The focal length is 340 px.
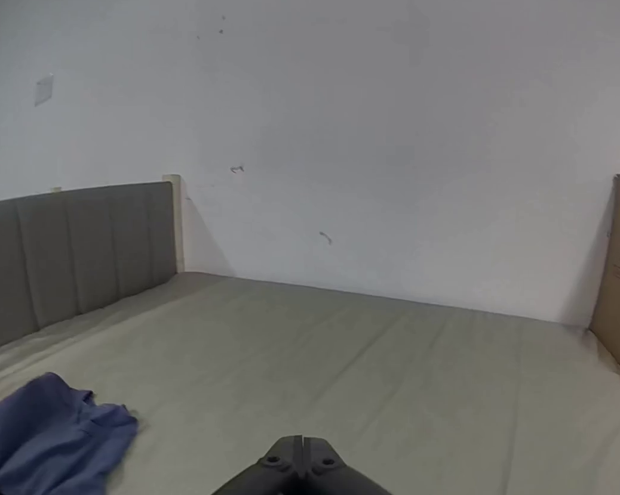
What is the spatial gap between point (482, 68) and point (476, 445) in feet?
3.244

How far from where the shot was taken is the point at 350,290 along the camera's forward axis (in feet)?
3.656

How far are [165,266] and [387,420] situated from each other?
100.3cm

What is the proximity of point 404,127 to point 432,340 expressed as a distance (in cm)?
62.6

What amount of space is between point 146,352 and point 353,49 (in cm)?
103.6

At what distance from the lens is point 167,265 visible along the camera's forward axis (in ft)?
3.952

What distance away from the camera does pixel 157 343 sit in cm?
67.6

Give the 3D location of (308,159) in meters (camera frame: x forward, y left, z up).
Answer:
(1.093, 0.004, 0.288)

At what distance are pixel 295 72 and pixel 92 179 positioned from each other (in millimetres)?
1095

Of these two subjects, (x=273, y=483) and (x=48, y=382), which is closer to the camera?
(x=273, y=483)

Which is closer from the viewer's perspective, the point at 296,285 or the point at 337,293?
the point at 337,293

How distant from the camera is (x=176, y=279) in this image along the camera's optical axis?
1202 mm

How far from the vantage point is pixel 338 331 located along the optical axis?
78.2 centimetres

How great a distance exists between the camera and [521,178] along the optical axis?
2.893 ft

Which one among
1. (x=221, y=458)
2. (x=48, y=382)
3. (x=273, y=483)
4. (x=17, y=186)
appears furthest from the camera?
(x=17, y=186)

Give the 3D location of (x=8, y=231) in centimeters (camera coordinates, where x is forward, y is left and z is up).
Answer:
(60.9, 72.2, 7.0)

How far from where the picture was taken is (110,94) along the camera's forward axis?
1314 mm

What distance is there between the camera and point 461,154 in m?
0.934

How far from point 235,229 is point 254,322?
0.496 m

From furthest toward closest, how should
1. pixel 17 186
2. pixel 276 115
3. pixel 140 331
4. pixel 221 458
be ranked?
1. pixel 17 186
2. pixel 276 115
3. pixel 140 331
4. pixel 221 458

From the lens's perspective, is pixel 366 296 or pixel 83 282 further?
pixel 366 296

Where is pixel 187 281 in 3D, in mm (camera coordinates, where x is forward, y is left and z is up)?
(1165, 438, -114)

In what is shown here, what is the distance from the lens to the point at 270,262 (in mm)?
1194
